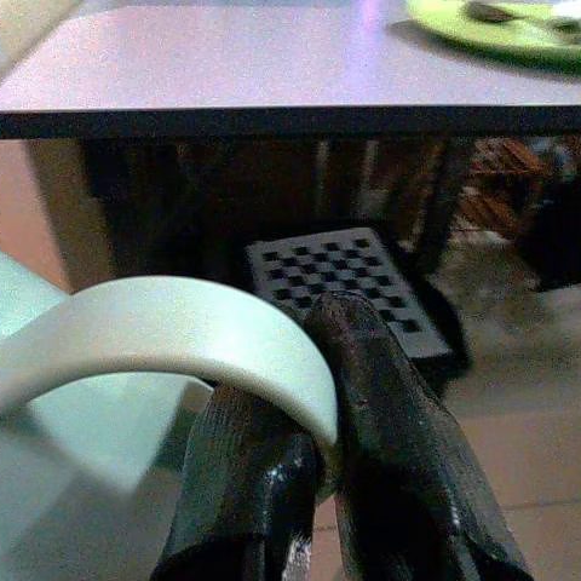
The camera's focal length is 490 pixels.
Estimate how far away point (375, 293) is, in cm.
88.5
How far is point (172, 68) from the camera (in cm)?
35.9
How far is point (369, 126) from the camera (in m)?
0.305
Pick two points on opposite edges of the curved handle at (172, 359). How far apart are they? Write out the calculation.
True size ≈ 5.2 cm
Endpoints: (3, 340), (332, 378)
Apparent size = sqrt((332 - 3)^2 + (378 - 340)^2) = 331 px
